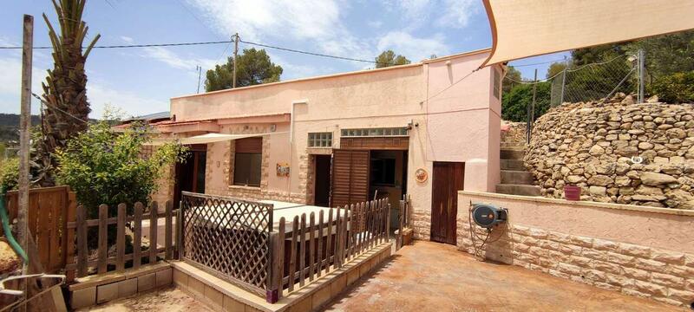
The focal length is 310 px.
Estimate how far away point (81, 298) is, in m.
4.32
